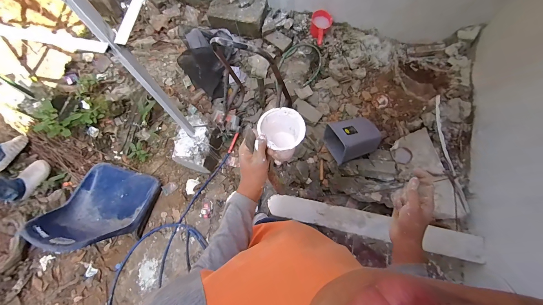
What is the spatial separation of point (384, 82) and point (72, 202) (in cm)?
217.2

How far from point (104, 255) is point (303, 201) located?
126.8cm

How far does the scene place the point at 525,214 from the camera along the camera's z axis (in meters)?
1.210

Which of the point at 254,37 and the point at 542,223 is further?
the point at 254,37

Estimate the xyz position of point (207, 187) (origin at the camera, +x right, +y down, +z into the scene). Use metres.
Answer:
(-0.419, 0.227, 1.566)

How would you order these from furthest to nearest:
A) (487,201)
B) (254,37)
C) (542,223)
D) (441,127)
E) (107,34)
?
1. (254,37)
2. (441,127)
3. (487,201)
4. (542,223)
5. (107,34)

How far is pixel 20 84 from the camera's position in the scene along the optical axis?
149.8cm

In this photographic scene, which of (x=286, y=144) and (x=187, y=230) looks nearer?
(x=286, y=144)

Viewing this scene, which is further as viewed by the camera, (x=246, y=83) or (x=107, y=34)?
(x=246, y=83)

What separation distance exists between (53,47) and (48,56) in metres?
0.086

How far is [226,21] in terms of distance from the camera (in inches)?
69.26

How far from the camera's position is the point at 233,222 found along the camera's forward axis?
16.81 inches

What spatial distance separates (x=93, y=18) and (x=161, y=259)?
131.7 centimetres

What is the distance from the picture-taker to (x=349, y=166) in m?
1.516

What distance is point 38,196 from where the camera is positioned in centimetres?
149.6

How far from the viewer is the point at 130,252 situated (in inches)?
58.12

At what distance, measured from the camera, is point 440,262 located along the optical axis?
1.444 m

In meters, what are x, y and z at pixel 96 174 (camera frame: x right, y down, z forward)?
(-1.110, 0.140, 1.520)

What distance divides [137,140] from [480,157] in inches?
85.09

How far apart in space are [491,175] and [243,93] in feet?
5.203

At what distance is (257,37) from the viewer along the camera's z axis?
181.0cm

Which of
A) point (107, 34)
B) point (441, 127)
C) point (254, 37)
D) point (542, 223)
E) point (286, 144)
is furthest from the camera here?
point (254, 37)

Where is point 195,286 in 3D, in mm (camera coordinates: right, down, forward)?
(-66, 116, 207)
